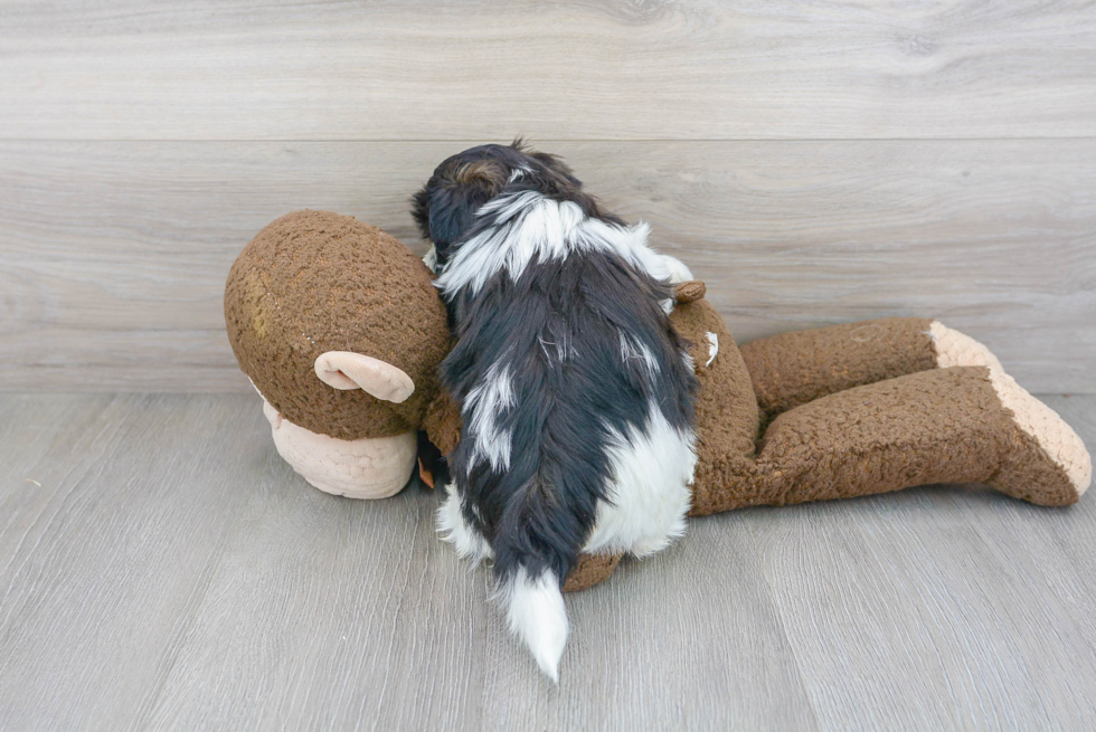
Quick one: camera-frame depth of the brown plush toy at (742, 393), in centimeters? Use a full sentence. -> The brown plush toy at (742, 393) has a depth from the camera of 62.2 cm.
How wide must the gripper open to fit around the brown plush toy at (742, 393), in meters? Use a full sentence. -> Side to side, the width of the brown plush toy at (742, 393) is about 0.183 m.
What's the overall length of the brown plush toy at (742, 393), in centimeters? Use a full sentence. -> At full length, the brown plush toy at (742, 393) measures close to 53.0 cm.
